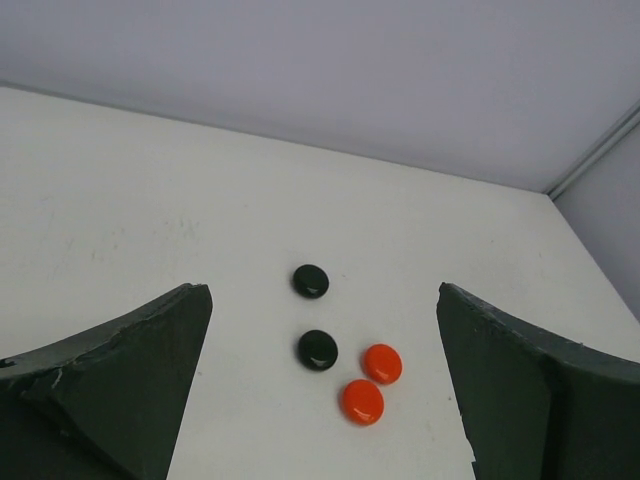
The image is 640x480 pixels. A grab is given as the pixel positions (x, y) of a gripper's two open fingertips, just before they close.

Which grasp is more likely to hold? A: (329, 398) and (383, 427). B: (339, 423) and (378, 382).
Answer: A

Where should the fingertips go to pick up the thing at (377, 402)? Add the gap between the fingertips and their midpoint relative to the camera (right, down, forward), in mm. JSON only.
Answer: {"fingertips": [[341, 377], [379, 432]], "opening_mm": 70, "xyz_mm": [44, 180, 438]}

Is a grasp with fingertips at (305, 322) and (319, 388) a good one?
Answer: Yes

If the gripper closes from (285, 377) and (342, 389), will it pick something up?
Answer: No

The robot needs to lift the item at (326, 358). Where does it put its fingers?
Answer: [[293, 333], [338, 372]]

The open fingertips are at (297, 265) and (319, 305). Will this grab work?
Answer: Yes

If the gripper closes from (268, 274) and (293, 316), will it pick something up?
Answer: No

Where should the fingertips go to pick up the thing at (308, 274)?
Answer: [[286, 271], [331, 298]]

